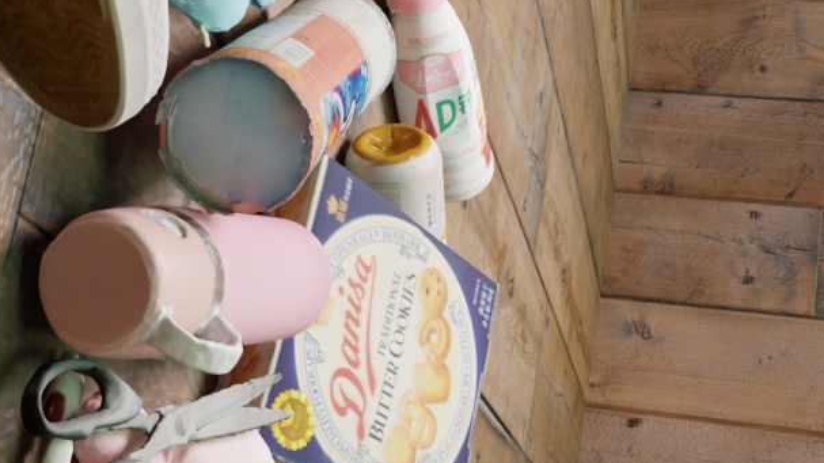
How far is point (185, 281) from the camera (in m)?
0.531
